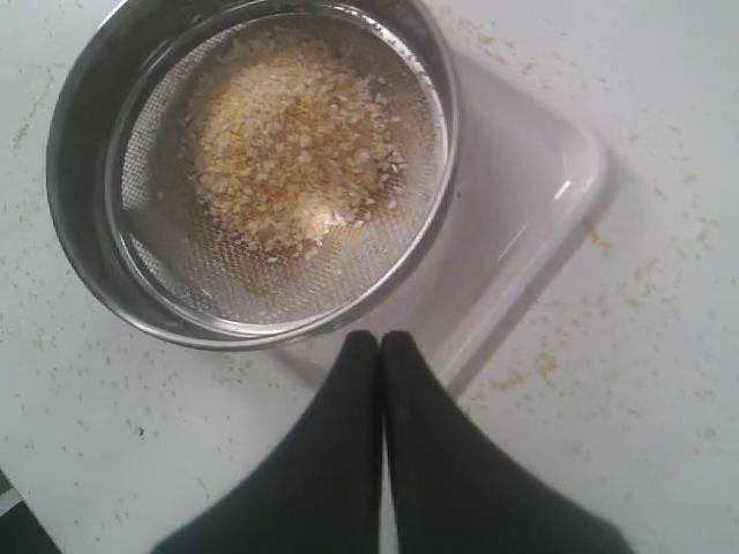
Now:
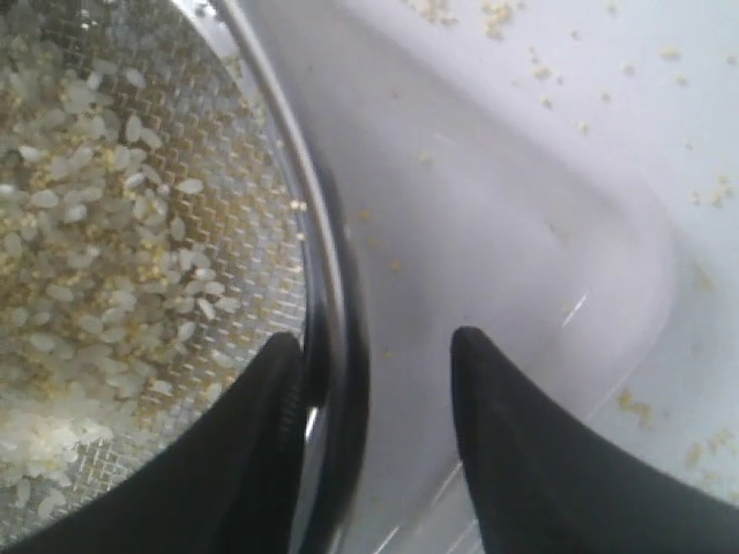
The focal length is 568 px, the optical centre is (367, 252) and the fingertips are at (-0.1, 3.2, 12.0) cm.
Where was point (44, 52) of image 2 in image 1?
[351, 70]
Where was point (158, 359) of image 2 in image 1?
[371, 188]
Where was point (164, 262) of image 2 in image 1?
[381, 146]
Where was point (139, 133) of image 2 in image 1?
[380, 99]
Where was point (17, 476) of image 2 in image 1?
[301, 237]
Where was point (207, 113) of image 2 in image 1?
[406, 98]
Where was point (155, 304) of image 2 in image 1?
[374, 163]
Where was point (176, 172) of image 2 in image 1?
[391, 114]
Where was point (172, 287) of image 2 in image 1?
[382, 158]
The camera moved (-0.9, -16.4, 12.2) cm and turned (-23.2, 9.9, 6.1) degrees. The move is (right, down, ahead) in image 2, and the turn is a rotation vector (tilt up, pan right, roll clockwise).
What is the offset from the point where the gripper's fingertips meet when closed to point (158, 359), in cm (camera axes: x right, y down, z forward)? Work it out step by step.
Match in image 1: (371, 188)
Lens distortion: small
With the camera's turn undone = (371, 188) rotated by (23.2, -9.9, -6.1) degrees = (242, -69)
Parallax in y = -69 - 359 = -428 px
Pixels from centre = -69 - 252 = -321 px
Depth = (focal length × move down - pixels from centre × move ahead) / parallax = (568 × (-16.4) - (-321) × 12.2) / (-428) = (-9315.2 - (-3916.2)) / (-428) = -5399 / (-428) = 12.6 cm
Right of the camera = (x - centre x) × depth / focal length = (158 - 367) × 12.6 / 568 = -4.6 cm
Down from the camera = (y - centre y) × depth / focal length = (359 - 252) × 12.6 / 568 = 2.4 cm
From the fingertips = (right, down, depth) - fingertips = (-4.6, 2.4, 12.6) - (-0.1, 3.2, 12.0) = (-4.5, -0.8, 0.6) cm
Would the fingertips close on that exact spot? maybe
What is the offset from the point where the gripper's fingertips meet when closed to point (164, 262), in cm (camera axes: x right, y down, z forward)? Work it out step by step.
Match in image 1: (381, 146)
Lens distortion: small
With the camera's turn undone = (381, 146) rotated by (23.2, -9.9, -6.1) degrees = (247, -127)
Parallax in y = -127 - 262 = -389 px
Pixels from centre = -127 - 252 = -379 px
Depth = (focal length × move down - pixels from centre × move ahead) / parallax = (568 × (-16.4) - (-379) × 12.2) / (-389) = (-9315.2 - (-4623.8)) / (-389) = -4691.4 / (-389) = 12.1 cm
Right of the camera = (x - centre x) × depth / focal length = (164 - 367) × 12.1 / 568 = -4.3 cm
Down from the camera = (y - centre y) × depth / focal length = (262 - 252) × 12.1 / 568 = 0.2 cm
From the fingertips = (right, down, depth) - fingertips = (-4.3, 0.2, 12.1) - (-0.1, 3.2, 12.0) = (-4.2, -3.0, 0.1) cm
Would the fingertips close on that exact spot? no
